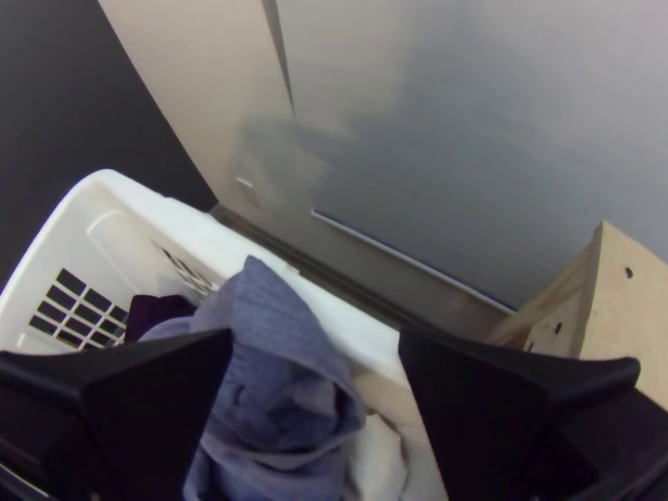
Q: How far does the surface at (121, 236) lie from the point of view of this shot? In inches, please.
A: Roughly 10.3 inches.
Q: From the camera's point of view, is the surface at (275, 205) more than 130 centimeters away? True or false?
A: False
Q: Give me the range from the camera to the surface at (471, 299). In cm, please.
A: Somewhere near 54.1 centimeters.
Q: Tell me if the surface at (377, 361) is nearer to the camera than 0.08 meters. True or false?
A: False
